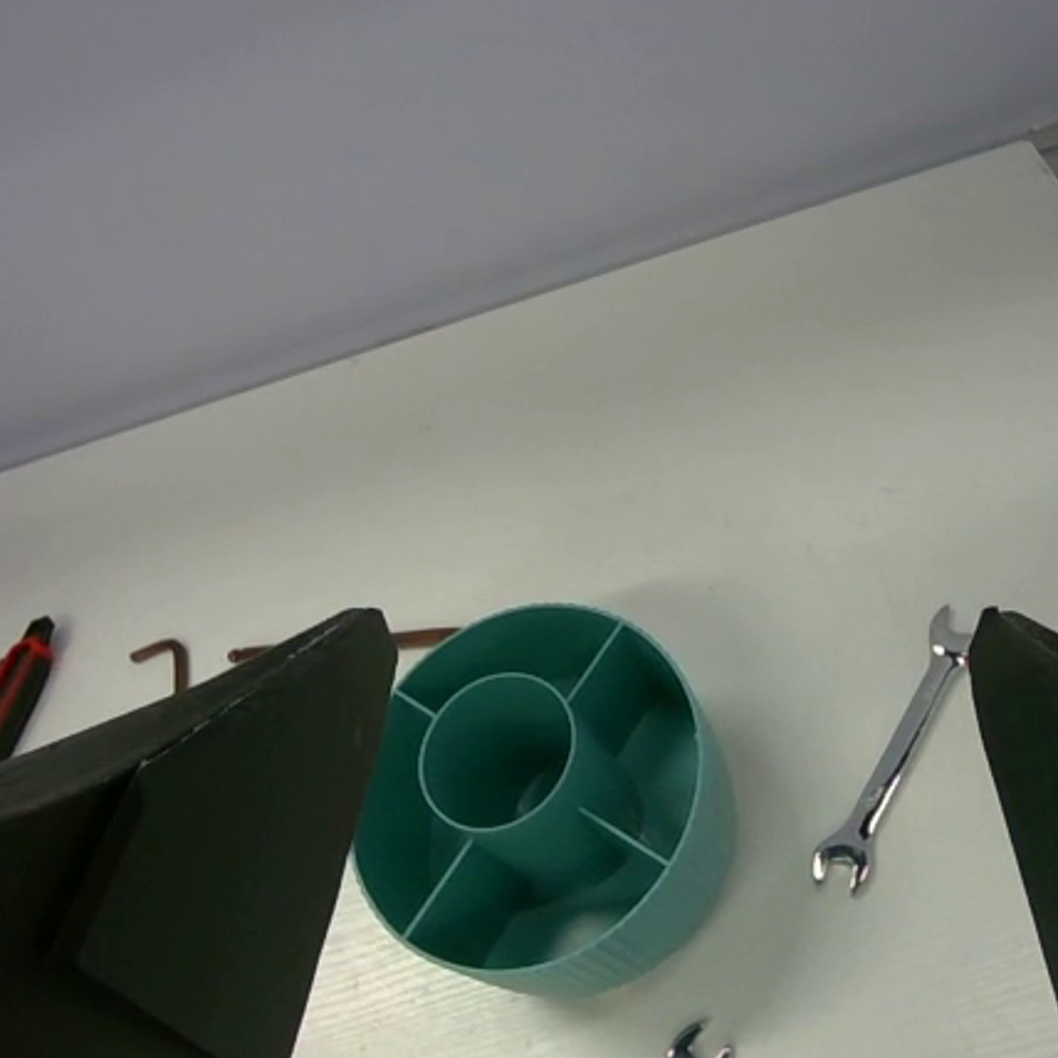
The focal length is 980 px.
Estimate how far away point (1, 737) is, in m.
0.56
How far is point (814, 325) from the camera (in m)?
0.60
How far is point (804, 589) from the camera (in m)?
0.50
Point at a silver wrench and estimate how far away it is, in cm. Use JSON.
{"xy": [893, 760], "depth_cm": 43.9}
